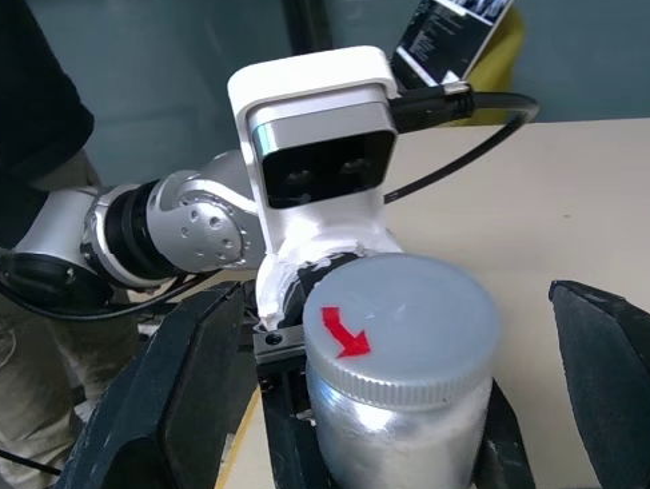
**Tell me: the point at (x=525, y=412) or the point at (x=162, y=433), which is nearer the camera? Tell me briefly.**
The point at (x=162, y=433), by the look of it.

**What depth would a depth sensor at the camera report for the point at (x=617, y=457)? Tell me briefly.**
Approximately 8.7cm.

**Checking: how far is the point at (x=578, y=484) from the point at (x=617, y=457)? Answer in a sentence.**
They're about 22.2cm apart.

